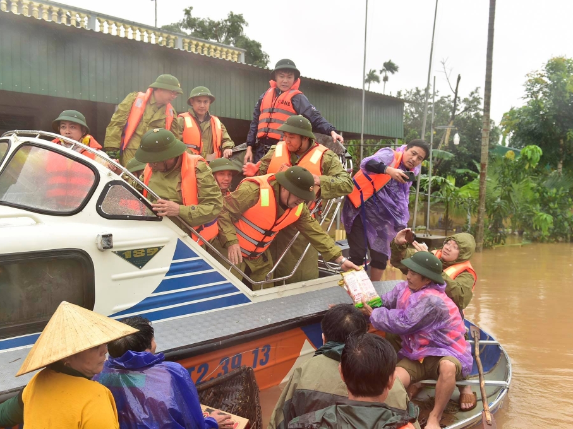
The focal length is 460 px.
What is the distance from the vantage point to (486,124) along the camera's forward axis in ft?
41.0

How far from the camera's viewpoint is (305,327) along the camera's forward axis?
377cm

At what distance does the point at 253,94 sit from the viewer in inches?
420

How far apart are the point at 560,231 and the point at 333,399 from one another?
52.9 feet

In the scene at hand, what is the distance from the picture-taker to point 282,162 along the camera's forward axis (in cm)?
460

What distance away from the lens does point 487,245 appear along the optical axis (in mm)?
13789

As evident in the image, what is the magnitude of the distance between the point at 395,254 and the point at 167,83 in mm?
2874

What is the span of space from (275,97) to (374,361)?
4.24 m

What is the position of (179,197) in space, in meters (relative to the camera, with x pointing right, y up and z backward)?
(-0.88, 0.14, -3.85)

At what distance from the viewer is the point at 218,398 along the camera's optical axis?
10.1 ft

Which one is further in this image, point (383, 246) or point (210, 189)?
point (383, 246)

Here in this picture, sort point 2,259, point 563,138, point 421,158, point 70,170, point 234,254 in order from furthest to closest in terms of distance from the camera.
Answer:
1. point 563,138
2. point 421,158
3. point 234,254
4. point 70,170
5. point 2,259

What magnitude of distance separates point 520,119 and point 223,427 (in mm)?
19774

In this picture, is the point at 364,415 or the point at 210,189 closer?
the point at 364,415

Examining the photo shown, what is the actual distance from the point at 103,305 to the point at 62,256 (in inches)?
16.7

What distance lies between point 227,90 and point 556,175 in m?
12.6

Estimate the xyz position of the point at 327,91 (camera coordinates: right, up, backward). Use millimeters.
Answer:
(1087, 3264, -12249)

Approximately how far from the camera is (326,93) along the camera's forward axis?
12257 millimetres

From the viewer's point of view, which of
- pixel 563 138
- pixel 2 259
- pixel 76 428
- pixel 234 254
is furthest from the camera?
pixel 563 138

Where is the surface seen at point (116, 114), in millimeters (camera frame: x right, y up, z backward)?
(-1774, 1046, -4879)

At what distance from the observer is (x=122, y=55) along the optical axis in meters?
8.78

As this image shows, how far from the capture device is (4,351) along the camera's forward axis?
2.74 m

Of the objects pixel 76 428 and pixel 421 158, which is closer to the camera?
pixel 76 428
